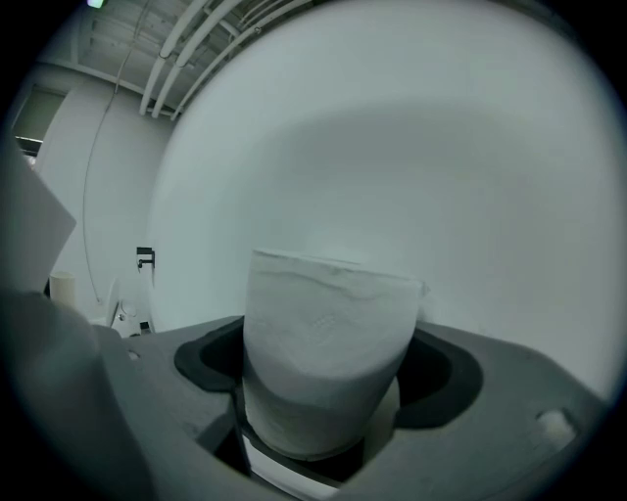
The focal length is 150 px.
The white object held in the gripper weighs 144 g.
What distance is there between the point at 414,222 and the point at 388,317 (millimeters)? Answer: 80
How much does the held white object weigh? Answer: 144 g
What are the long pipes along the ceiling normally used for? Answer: Carrying water, air or wiring
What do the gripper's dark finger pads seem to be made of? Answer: Black rubber or soft plastic
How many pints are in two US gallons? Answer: There are 16 US pints in two US gallons.
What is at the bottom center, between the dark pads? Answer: A white, paper-like roll
